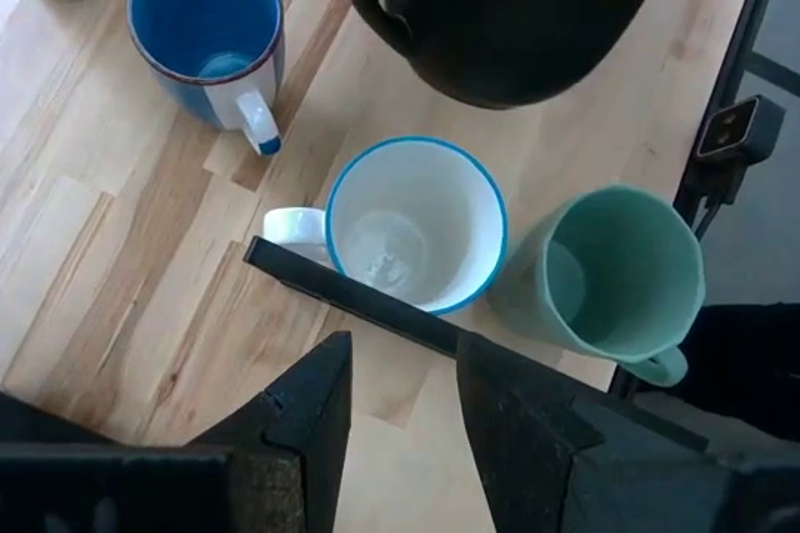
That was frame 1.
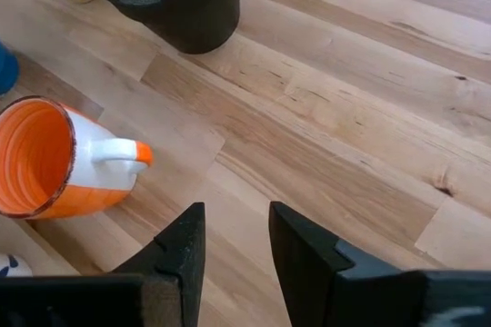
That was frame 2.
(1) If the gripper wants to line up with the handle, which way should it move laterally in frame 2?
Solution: left
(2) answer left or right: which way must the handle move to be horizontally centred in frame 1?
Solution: left
